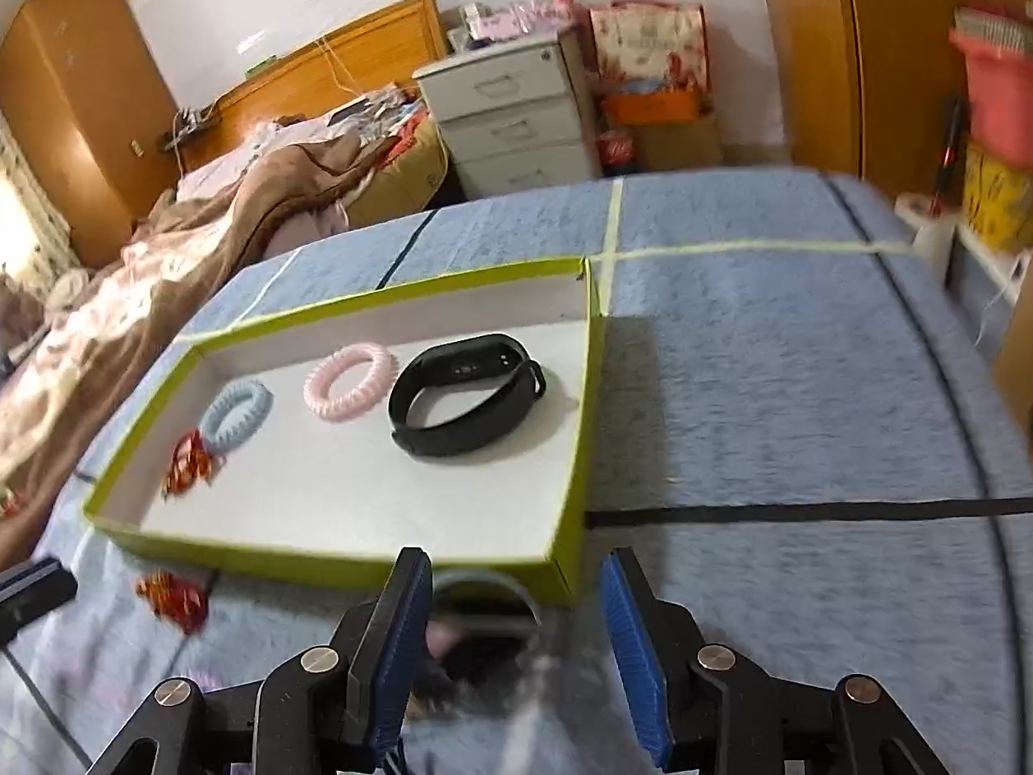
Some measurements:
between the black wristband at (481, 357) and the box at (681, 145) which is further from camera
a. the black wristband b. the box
b
